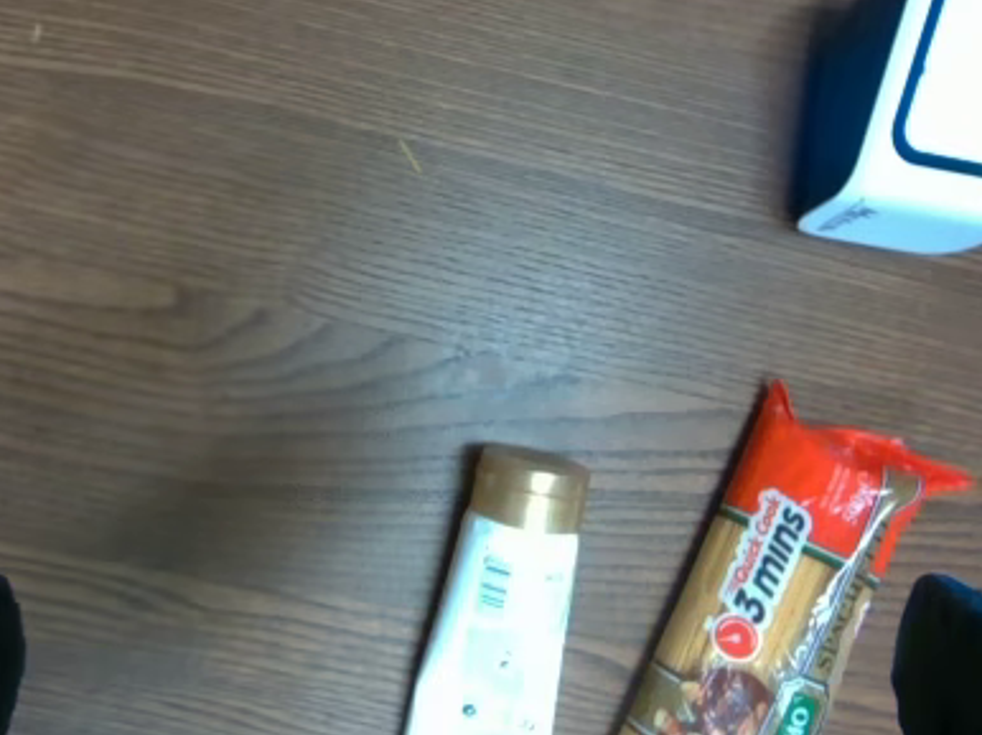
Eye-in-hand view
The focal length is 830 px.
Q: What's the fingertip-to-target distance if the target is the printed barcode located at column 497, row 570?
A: about 25.6 cm
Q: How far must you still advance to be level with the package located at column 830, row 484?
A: about 22.5 cm
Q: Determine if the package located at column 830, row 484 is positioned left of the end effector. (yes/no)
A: no
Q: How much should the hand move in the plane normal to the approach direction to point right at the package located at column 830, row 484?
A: right by 16.9 cm, down by 14.8 cm
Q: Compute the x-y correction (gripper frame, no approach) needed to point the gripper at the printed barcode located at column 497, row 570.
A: right by 2.1 cm, down by 16.7 cm
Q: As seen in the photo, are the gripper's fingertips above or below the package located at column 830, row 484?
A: below
